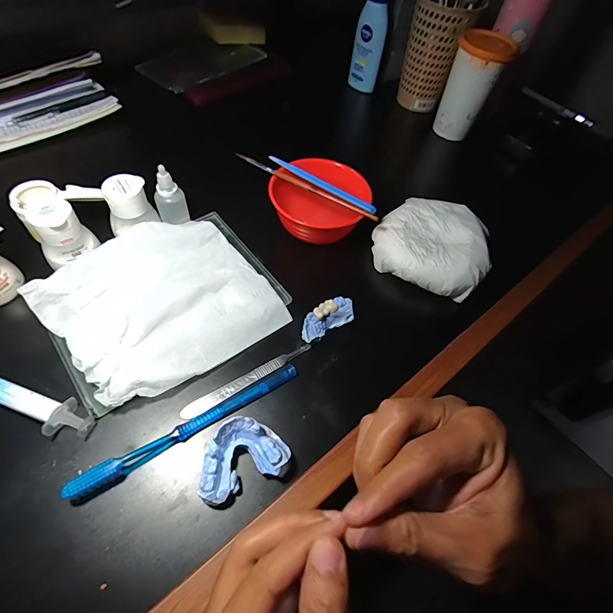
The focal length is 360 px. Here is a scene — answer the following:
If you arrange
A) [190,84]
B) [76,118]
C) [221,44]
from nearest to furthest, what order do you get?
[76,118] → [190,84] → [221,44]

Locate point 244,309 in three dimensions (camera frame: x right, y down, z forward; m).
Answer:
(-0.059, 0.003, 0.348)

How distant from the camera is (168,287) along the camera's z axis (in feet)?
1.142

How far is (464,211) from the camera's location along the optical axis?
1.347 ft

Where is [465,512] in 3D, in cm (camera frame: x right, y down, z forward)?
(8.0, 10.3, 18.2)

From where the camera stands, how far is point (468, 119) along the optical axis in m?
0.532

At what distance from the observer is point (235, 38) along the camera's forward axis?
0.634 metres

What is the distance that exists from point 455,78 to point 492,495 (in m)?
0.536

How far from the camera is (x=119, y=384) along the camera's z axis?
296 millimetres

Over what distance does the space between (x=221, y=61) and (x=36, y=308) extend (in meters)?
0.508

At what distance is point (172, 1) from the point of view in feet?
1.970

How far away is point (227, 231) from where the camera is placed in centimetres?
41.4

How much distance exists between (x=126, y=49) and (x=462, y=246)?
587mm

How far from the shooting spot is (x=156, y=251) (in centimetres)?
36.5

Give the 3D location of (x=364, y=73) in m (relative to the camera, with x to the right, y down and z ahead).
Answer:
(0.096, -0.383, 0.598)

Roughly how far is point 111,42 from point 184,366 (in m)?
0.549

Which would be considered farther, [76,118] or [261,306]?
[76,118]

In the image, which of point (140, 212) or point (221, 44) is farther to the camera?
point (221, 44)

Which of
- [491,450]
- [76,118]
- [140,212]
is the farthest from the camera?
[76,118]

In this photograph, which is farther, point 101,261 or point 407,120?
point 407,120

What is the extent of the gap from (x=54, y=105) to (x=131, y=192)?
0.257 meters

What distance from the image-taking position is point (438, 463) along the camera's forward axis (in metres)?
0.173

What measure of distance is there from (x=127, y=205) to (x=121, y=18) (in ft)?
1.358
